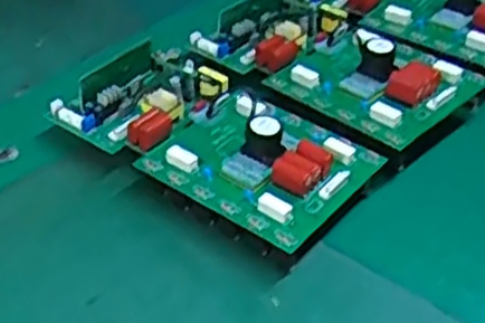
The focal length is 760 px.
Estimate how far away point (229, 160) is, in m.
0.541
